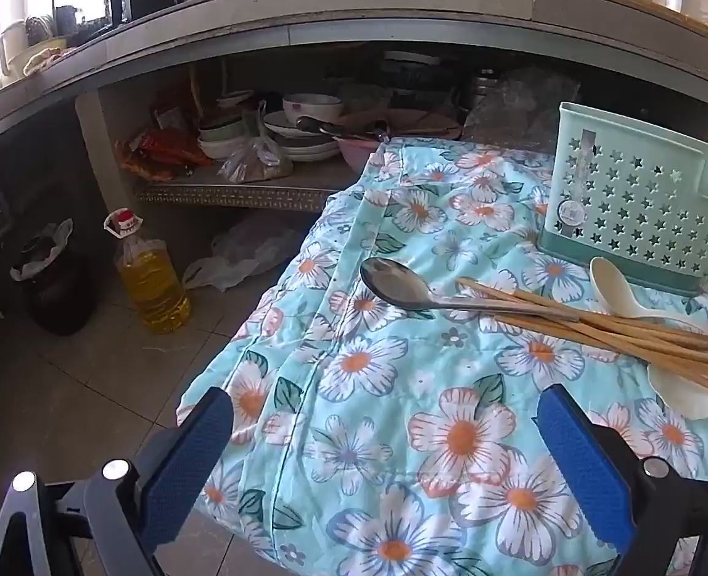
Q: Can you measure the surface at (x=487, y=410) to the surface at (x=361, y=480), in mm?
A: 90 millimetres
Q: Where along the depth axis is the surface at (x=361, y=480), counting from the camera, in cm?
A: 19.2 centimetres
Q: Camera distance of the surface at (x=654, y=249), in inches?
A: 10.3 inches
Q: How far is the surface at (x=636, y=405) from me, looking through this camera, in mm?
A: 201 millimetres
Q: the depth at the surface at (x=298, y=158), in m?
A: 0.823 metres
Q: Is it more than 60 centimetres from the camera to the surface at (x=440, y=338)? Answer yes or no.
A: no
